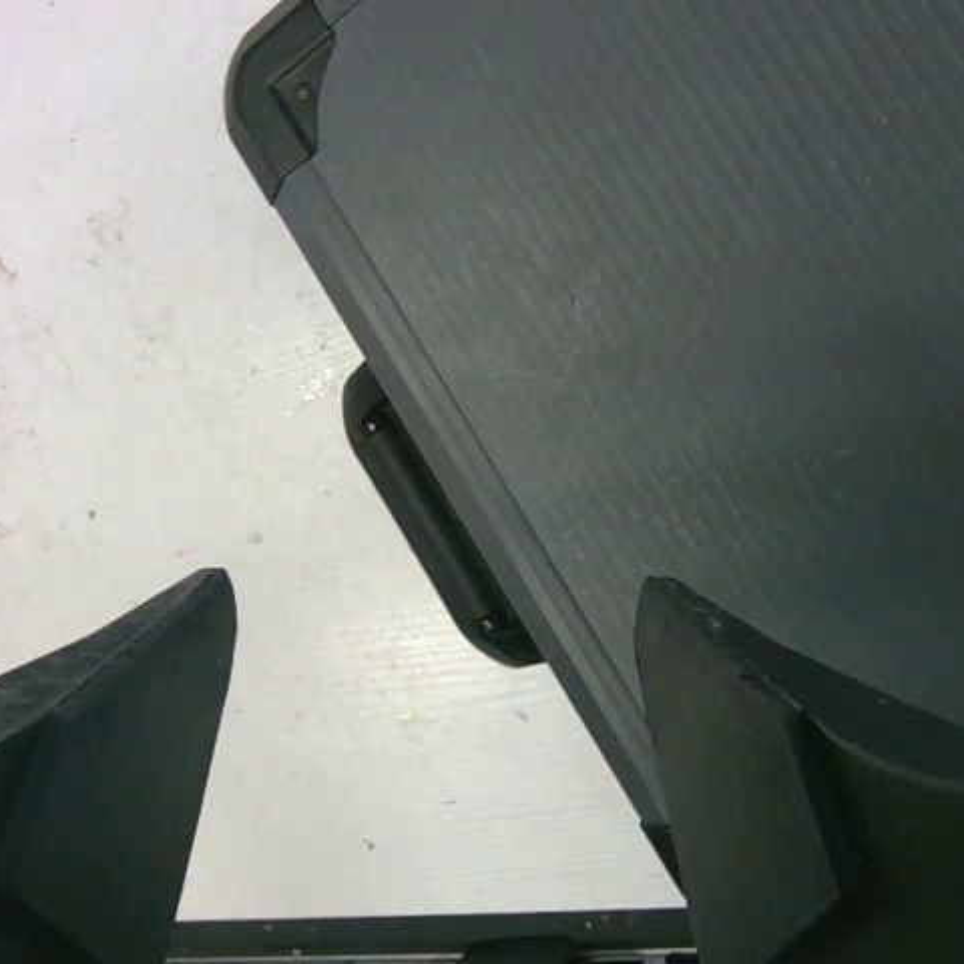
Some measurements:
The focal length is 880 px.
Lateral offset direction of the closed black case at column 850, row 342 relative to the TCP: left or right?
Confirmed: right.

How far forward is the closed black case at column 850, row 342, measured from the fingertips along where the gripper points? Answer in centimeters.
The closed black case at column 850, row 342: 9.3 cm.

